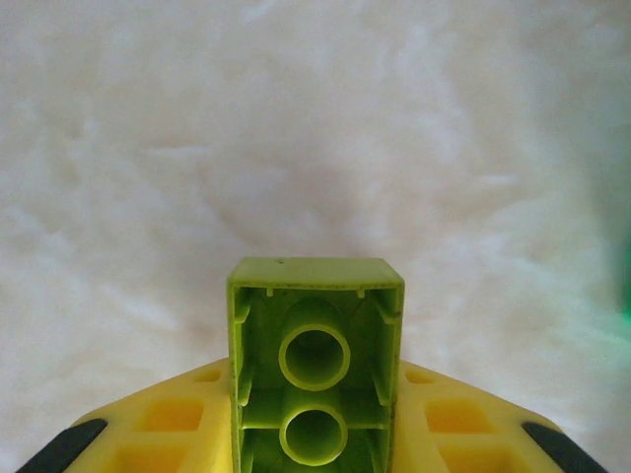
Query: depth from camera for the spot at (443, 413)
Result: approx. 7.1 cm
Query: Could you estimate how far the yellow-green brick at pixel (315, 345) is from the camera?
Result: approx. 8.6 cm
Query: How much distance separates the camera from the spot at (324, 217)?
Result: approx. 15.2 cm
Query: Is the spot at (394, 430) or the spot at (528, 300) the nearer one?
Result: the spot at (394, 430)
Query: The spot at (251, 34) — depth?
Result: approx. 14.6 cm
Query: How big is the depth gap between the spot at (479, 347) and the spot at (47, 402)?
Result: approx. 3.1 cm
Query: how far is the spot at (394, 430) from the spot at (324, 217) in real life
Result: approx. 9.5 cm
